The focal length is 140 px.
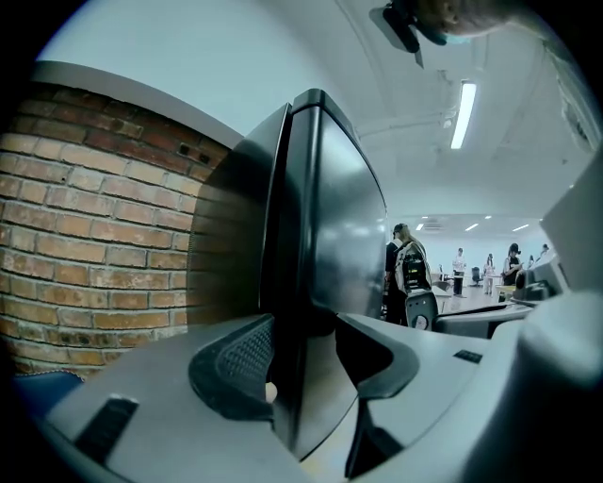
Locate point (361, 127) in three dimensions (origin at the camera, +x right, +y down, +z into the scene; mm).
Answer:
(764, -1530, 1533)

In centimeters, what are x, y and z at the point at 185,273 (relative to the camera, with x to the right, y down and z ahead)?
(-36.9, 9.7, 36.1)

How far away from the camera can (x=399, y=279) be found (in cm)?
109.3

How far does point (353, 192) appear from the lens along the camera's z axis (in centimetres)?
12.6

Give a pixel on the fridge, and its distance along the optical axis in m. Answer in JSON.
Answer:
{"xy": [334, 208], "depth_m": 0.106}

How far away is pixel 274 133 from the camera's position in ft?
0.36

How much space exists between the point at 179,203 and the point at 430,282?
1.67 meters

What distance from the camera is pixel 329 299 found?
0.330 feet

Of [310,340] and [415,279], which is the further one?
[415,279]

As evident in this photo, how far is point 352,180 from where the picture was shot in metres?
0.12

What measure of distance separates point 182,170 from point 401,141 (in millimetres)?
2882

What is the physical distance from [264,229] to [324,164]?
67 millimetres

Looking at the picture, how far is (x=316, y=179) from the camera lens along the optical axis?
0.09 m

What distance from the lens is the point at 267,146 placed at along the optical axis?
0.371 feet

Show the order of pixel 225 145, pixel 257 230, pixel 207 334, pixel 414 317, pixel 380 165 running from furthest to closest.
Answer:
pixel 380 165
pixel 414 317
pixel 225 145
pixel 257 230
pixel 207 334

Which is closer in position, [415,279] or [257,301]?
[257,301]

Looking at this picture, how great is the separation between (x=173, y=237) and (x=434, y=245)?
557.5cm

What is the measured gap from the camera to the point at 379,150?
2149 mm
